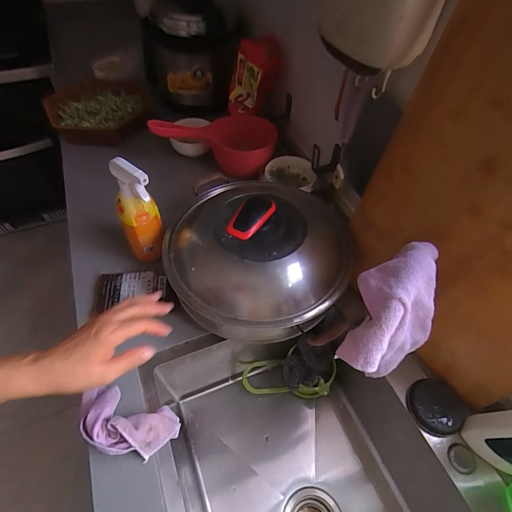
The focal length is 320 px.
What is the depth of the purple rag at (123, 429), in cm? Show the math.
Opposite edges: (81, 399), (177, 438)
Actual size ≈ 14.9 cm
Apparent size = √((177 - 81)² + (438 - 399)²) = 104 px
Depth = focal length × actual size / apparent size = 320 × 14.9 / 104 = 45.8 cm
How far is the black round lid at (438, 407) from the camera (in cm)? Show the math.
Opposite edges: (411, 384), (459, 431)
Actual size ≈ 10.8 cm
Apparent size = √((459 - 411)² + (431 - 384)²) = 67 px
Depth = focal length × actual size / apparent size = 320 × 10.8 / 67 = 51.6 cm
